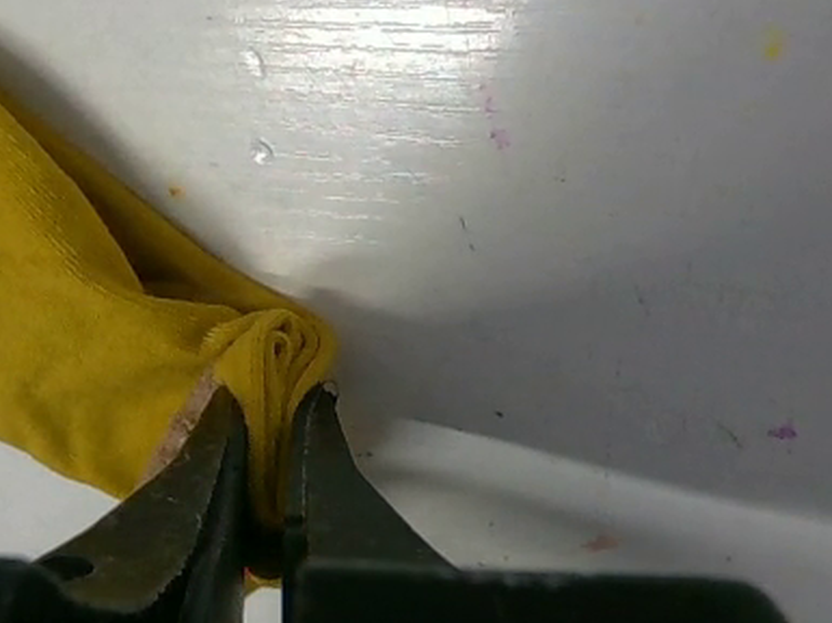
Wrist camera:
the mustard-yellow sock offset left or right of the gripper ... left 3 centimetres
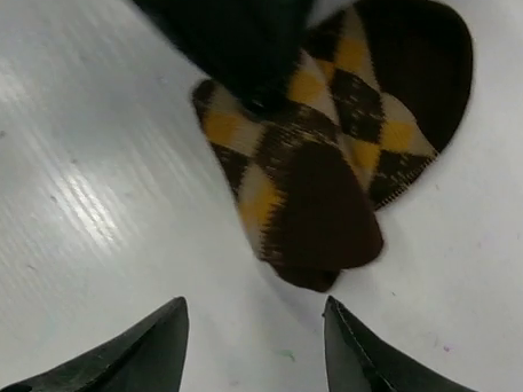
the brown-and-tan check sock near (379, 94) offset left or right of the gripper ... right 5 centimetres
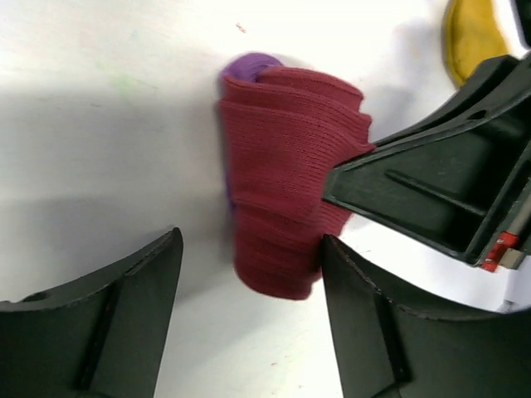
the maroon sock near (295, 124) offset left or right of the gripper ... right 2 centimetres
